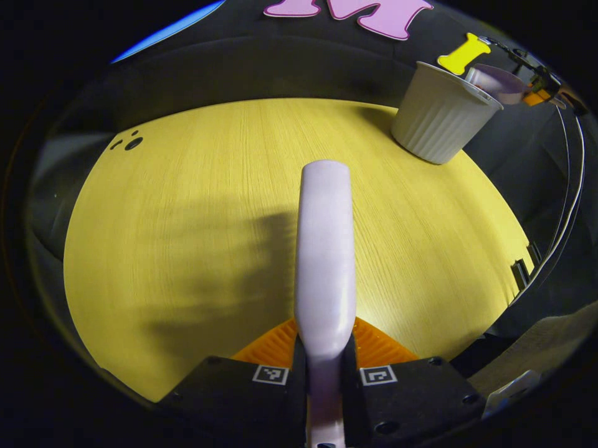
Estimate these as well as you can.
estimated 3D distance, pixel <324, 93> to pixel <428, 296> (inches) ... 23.8
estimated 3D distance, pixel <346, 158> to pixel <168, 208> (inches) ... 12.4
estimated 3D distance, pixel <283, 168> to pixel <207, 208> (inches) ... 5.4
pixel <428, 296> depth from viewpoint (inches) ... 8.8
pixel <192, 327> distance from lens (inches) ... 7.1
